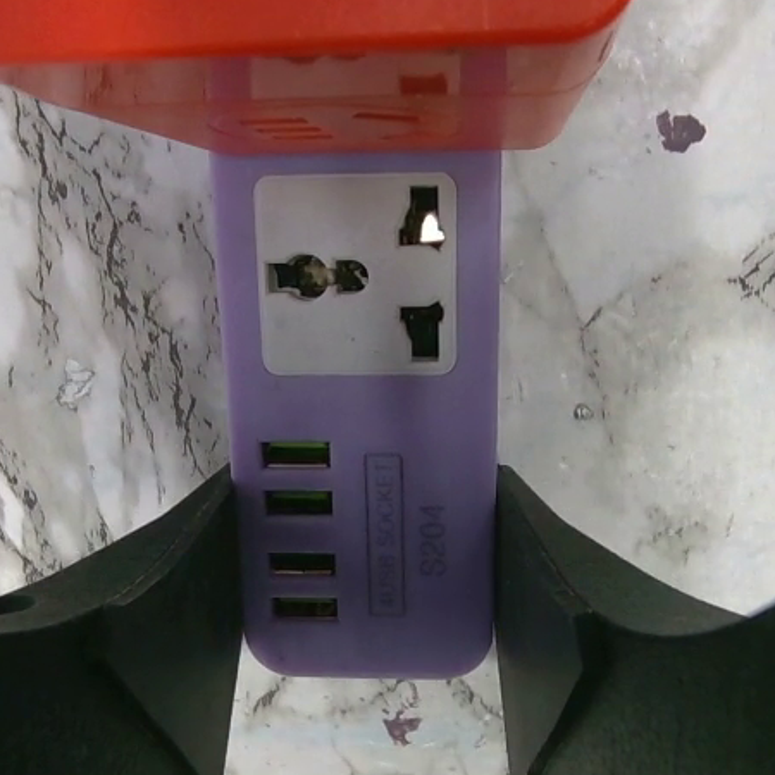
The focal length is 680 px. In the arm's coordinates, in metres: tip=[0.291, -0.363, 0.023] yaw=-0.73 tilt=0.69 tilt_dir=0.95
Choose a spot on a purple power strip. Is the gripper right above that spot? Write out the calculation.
Purple power strip: at (402, 603)
Going straight down, the gripper lands at: (371, 481)
Error right in the picture ≈ 0.009 m
Error up in the picture ≈ -0.016 m
Picture right, in the arm's axes = (cos(yaw), sin(yaw)) = (cos(-0.73), sin(-0.73)) = (0.745, -0.667)
Picture up, in the arm's axes = (-sin(yaw), cos(yaw)) = (0.667, 0.745)
Move = error right · picture right + error up · picture up = 0.009 · (0.745, -0.667) + (-0.016) · (0.667, 0.745) = (-0.004, -0.018) m
Target = tip + move = (0.291, -0.363) + (-0.004, -0.018) = (0.287, -0.381) m
Distance to move = √((-0.004)² + (-0.018)²) = 0.018 m
Lined up (within 0.02 m)? 0.018 < 0.02, so yes
